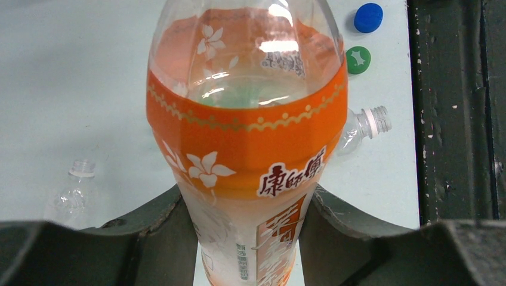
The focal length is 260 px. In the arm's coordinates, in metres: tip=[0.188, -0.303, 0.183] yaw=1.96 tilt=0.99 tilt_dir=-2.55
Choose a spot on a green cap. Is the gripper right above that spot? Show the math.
Green cap: pixel (357, 53)
Going straight down, the gripper lands at: (294, 168)
Gap right in the picture ~ 0.076 m
Gap up in the picture ~ 0.130 m
Picture right, in the arm's axes = (cos(yaw), sin(yaw)) = (cos(1.96), sin(1.96)) = (-0.379, 0.925)
Picture up, in the arm's axes = (-sin(yaw), cos(yaw)) = (-0.925, -0.379)
Move = gap right * picture right + gap up * picture up = 0.076 * (-0.379, 0.925) + 0.130 * (-0.925, -0.379) = (-0.149, 0.021) m
Goal = tip + move = (0.188, -0.303) + (-0.149, 0.021) = (0.039, -0.282) m
Length of the move = sqrt((-0.149)**2 + 0.021**2) = 0.150 m
Lined up (within 0.02 m)? 0.150 >= 0.02, so no
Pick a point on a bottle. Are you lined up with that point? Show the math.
Bottle: pixel (246, 95)
Going straight down, the gripper lands at: (294, 168)
Gap right in the picture ~ 0.027 m (measured in the arm's xy plane; from this camera angle, the point appears left of the landing spot)
Gap up in the picture ~ 0.023 m
Picture right, in the arm's axes = (cos(yaw), sin(yaw)) = (cos(1.96), sin(1.96)) = (-0.379, 0.925)
Picture up, in the arm's axes = (-sin(yaw), cos(yaw)) = (-0.925, -0.379)
Move = gap right * picture right + gap up * picture up = 0.027 * (-0.379, 0.925) + 0.023 * (-0.925, -0.379) = (-0.032, 0.016) m
Goal = tip + move = (0.188, -0.303) + (-0.032, 0.016) = (0.156, -0.287) m
Length of the move = sqrt((-0.032)**2 + 0.016**2) = 0.036 m
Lined up (within 0.02 m)? 0.036 >= 0.02, so no
